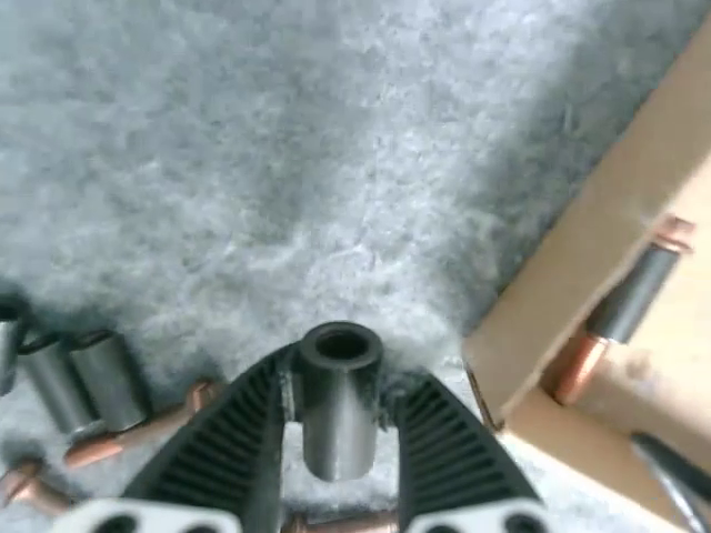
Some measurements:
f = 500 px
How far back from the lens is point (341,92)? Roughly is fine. 6 inches, roughly.
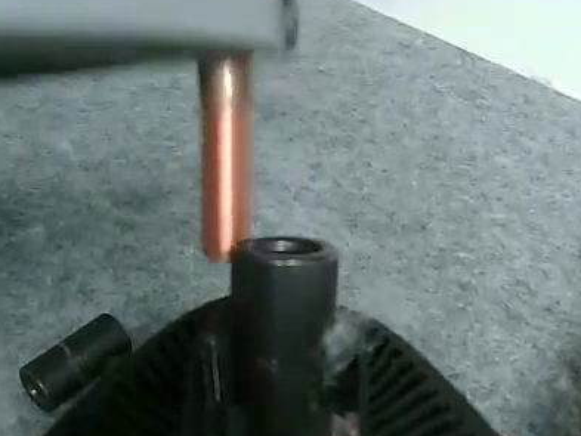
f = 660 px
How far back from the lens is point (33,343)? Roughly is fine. 10 inches, roughly.
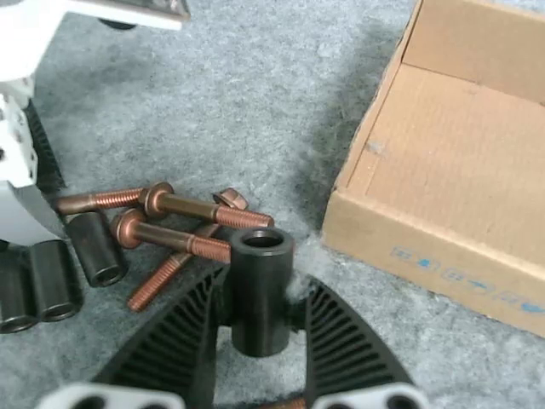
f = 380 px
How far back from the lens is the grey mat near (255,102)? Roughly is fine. 10 inches, roughly.
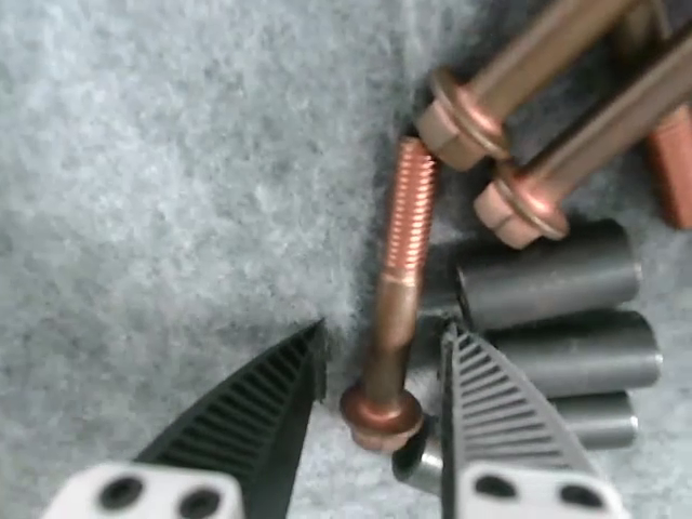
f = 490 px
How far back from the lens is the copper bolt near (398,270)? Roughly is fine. 4 inches, roughly.
